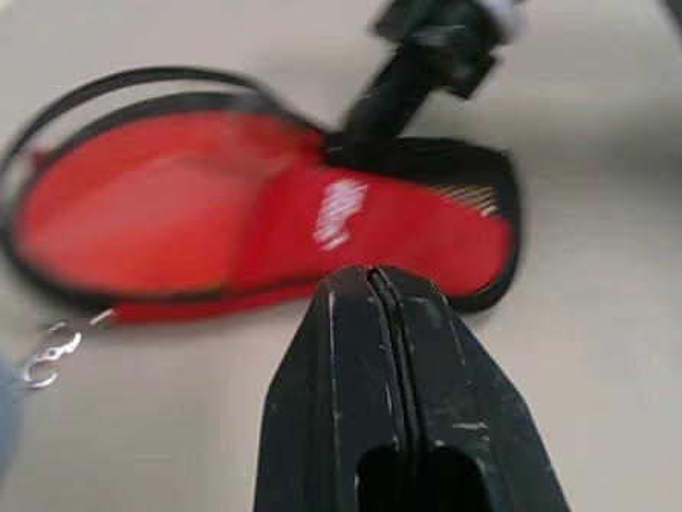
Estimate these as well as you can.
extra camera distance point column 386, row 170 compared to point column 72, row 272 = 50 mm
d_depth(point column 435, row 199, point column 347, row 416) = 216 mm
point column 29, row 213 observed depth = 303 mm
